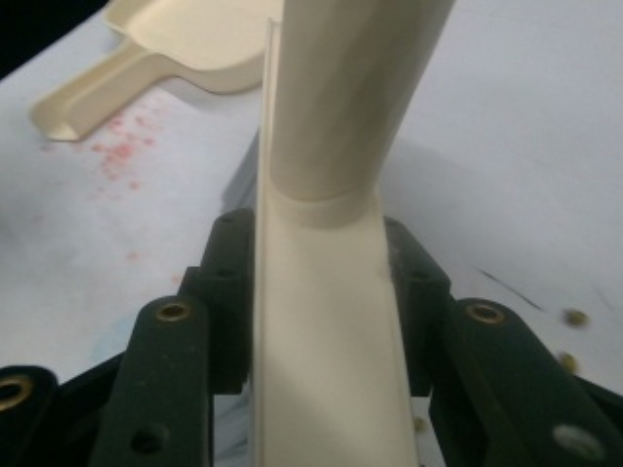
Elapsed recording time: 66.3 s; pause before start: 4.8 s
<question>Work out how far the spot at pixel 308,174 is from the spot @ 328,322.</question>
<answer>3.0 centimeters</answer>
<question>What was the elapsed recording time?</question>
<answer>66.3 s</answer>
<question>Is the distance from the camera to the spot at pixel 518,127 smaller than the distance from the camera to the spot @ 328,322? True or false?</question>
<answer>False</answer>
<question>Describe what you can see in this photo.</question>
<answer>Two dark gripper jaws hold a cream-coloured object over a white surface. Another cream item, shaped like a scoop or dustpan with a handle, lies near the top left beside some reddish specks. A few small brownish bits and a thin dark strand are on the right.</answer>
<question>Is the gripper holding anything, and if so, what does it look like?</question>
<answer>Yes, its dark jaws are closed on a cream-coloured piece with a flat strip and a thick rounded handle-like part.</answer>
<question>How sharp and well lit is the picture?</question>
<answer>The picture is rather soft and a bit dim, with muted, bluish-grey light on the white surface.</answer>
